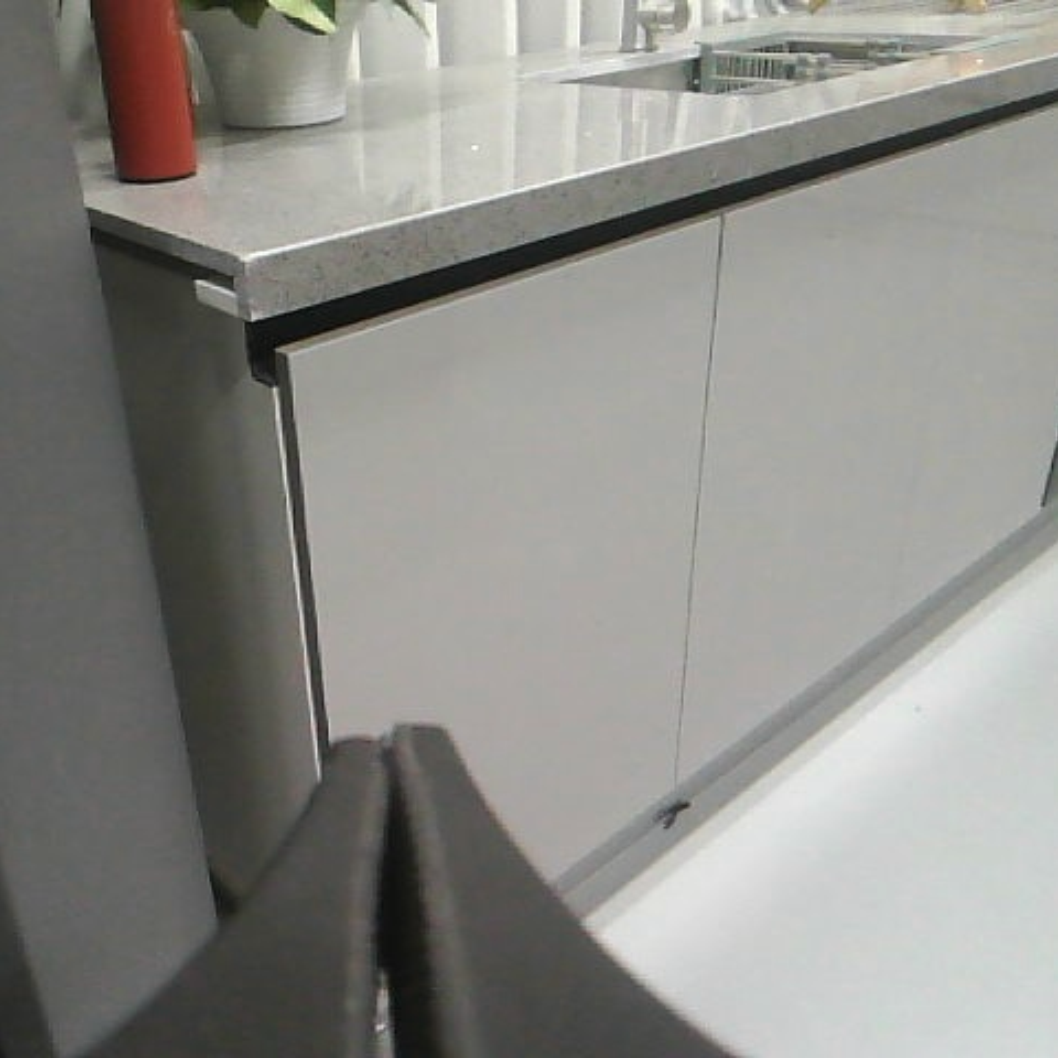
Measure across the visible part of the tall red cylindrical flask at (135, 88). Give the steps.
Real span ≈ 6.6 cm
Opposite edges: (106, 93), (188, 81)
Span in pixels = √((188 - 106)² + (93 - 81)²) = 83 px
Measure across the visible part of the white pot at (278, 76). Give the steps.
Real span ≈ 14.4 cm
Opposite edges: (207, 71), (347, 61)
Span in pixels = √((347 - 207)² + (71 - 61)²) = 140 px
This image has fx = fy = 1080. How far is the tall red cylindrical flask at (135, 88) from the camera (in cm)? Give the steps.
Depth = focal length · real span / span in pixels = 1080 · 6.6 / 83 = 85.9 cm
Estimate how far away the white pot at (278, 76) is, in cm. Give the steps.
Depth = focal length · real span / span in pixels = 1080 · 14.4 / 140 = 111.1 cm
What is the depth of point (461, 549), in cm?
89.7
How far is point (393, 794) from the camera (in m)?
0.10
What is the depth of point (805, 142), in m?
1.01
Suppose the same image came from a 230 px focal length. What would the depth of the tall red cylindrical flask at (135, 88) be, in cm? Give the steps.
Depth = focal length · real span / span in pixels = 230 · 6.6 / 83 = 18.3 cm
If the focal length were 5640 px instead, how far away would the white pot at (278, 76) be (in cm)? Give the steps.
Depth = focal length · real span / span in pixels = 5640 · 14.4 / 140 = 580.1 cm
